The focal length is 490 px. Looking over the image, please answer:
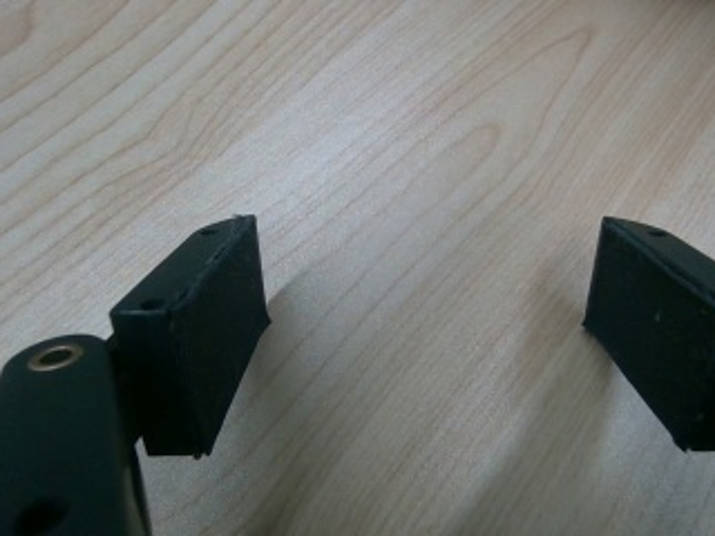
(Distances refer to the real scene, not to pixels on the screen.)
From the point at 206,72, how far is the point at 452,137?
0.070m

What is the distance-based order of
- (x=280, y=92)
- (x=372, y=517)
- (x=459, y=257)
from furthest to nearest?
(x=280, y=92) > (x=459, y=257) > (x=372, y=517)

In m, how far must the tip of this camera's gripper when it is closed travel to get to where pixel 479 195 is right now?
0.022

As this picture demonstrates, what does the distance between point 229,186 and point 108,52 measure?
6.0 centimetres

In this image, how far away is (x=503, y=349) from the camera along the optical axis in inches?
3.94

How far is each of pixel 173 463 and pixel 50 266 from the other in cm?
5.3

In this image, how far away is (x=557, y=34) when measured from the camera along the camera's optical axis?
13.7cm

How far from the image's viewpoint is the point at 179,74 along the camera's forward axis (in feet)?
0.448

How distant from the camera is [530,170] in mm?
118

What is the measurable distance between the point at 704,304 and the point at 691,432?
0.066 feet

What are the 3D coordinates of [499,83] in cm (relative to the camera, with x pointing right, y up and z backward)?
(3.9, 5.1, -13.0)

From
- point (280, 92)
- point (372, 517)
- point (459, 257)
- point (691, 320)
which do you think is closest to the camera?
point (691, 320)

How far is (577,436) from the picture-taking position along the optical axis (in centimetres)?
9.2

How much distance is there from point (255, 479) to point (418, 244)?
0.059 metres

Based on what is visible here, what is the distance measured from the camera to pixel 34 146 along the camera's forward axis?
0.422 feet

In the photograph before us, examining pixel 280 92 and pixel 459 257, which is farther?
pixel 280 92

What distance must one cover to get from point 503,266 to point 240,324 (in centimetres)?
5.8

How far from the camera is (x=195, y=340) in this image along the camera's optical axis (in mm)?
72

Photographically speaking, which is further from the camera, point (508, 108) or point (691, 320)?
point (508, 108)

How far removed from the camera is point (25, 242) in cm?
11.7

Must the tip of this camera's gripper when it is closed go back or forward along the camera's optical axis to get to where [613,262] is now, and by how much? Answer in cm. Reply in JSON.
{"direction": "back", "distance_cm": 2.2}

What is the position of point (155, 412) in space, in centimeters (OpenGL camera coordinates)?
(-2.9, -2.1, -7.2)

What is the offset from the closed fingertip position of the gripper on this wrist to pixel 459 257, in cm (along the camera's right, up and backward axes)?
(0.9, -0.2, -0.3)

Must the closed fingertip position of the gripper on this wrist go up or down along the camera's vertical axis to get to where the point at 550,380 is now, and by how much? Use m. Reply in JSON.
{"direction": "down", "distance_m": 0.028}

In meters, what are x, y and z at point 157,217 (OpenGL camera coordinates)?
(-0.046, 0.012, -0.118)

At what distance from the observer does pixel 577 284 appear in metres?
0.105

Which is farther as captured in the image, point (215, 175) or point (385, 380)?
point (215, 175)
